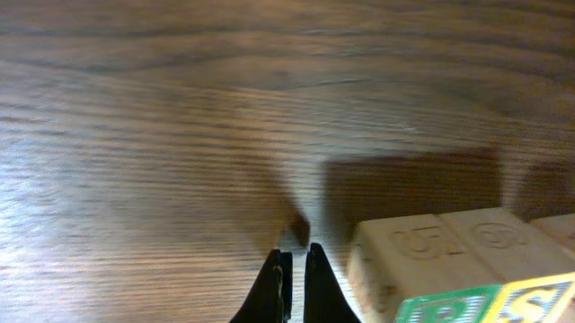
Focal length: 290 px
Say whether the spot at (181,38) is located less than 11 centimetres from the camera that shot this.
Yep.
How much larger is the depth of the spot at (429,236) than that of the spot at (314,62) in cm?
I'd say 2.3 centimetres.
Can you tell how far the spot at (242,40) is from the camera in cm?
Somewhere near 6.7 centimetres.
Report the depth value at the spot at (305,14). Report lengths in cm.
It's 6.8 centimetres away.
what is distance of the spot at (301,58) to the camera
Report lengths in cm.
The spot at (301,58) sits about 7.2 centimetres away.
What depth does the camera see the spot at (395,27) at in cm?
That's 7.3 centimetres.
Roughly how far is the spot at (314,62) from the spot at (429,236) in the actual scene in cm?
Estimated: 6.8 centimetres.
The spot at (395,27) and the spot at (301,58): distance in cm?
It comes to 2.5 centimetres.
